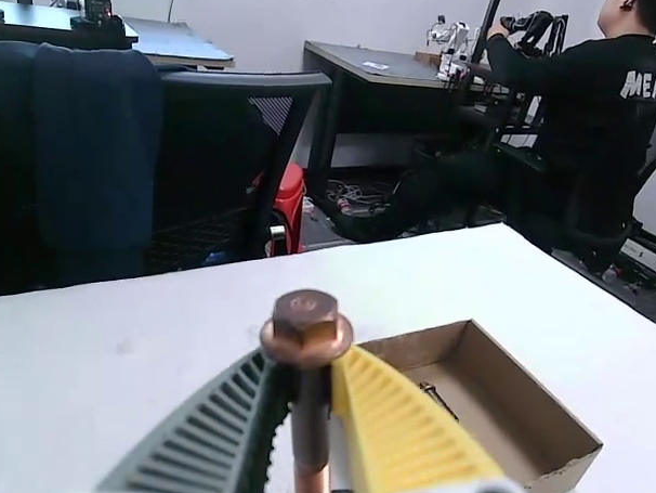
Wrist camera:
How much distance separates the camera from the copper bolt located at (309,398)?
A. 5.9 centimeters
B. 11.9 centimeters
B.
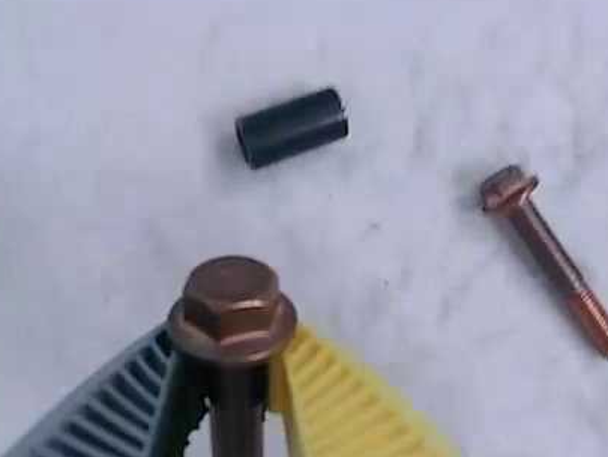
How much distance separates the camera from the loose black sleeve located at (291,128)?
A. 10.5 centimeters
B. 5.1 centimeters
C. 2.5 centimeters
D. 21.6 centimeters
D.
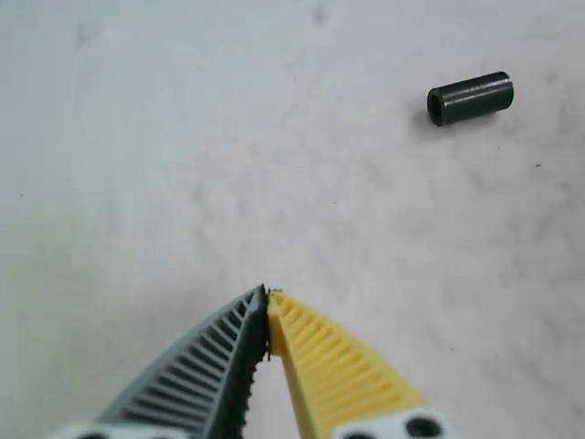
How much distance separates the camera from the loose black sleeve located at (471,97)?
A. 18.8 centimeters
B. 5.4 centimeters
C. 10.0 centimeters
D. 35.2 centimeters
A.
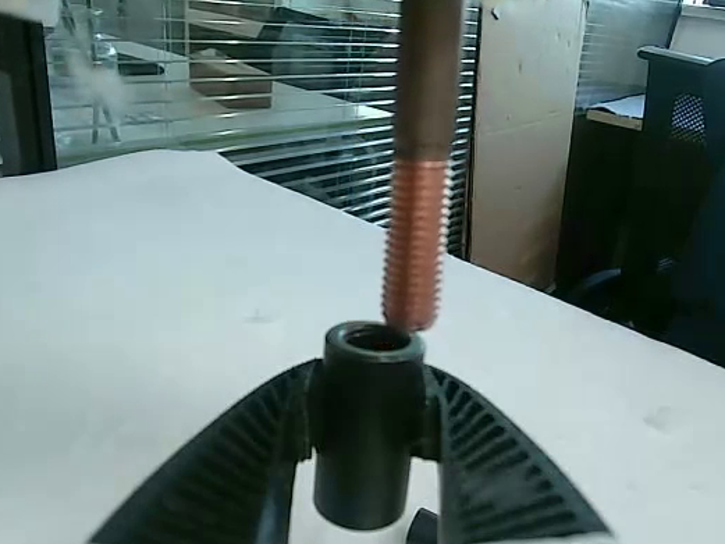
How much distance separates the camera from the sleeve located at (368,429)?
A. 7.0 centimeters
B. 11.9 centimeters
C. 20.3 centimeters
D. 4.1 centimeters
B.
